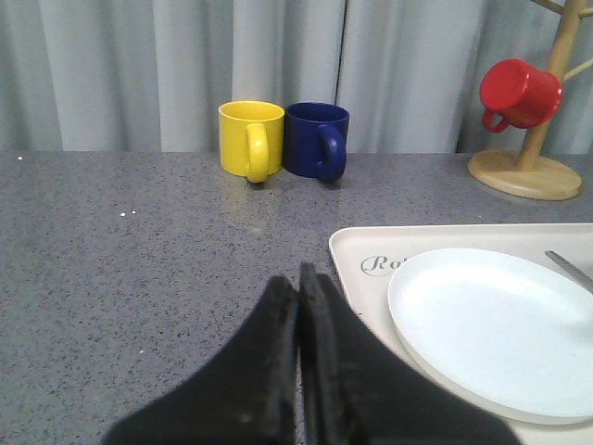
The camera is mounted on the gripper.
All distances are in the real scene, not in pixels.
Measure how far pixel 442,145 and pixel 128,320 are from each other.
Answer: 54.3 centimetres
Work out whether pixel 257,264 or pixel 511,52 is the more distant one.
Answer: pixel 511,52
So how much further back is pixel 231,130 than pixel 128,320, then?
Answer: 22.5 centimetres
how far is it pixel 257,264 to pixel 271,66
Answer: 32.3 centimetres
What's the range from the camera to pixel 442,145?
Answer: 72.3 centimetres
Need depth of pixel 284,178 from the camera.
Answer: 62.0 centimetres
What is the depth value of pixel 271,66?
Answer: 64.3 centimetres
